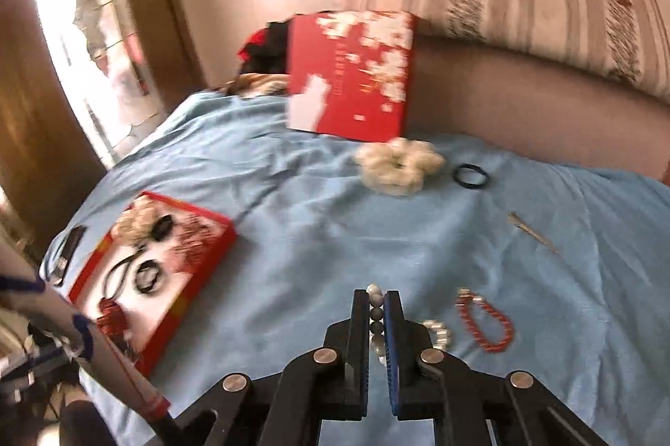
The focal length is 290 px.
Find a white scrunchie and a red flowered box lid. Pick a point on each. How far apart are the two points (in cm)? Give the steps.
White scrunchie: pixel (393, 168), depth ≈ 39.9 cm
Red flowered box lid: pixel (348, 61), depth ≈ 43.2 cm
Difference across the image ≈ 20.6 cm
Depth difference = 43.2 - 39.9 = 3.3 cm
Distance = √(difference across the image² + depth difference²) = √(20.6² + 3.3²) = 20.9 cm
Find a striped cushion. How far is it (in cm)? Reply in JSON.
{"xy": [548, 4], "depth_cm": 29.4}
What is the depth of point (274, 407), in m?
0.055
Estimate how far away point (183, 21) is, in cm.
80.0
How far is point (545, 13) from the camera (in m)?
0.300
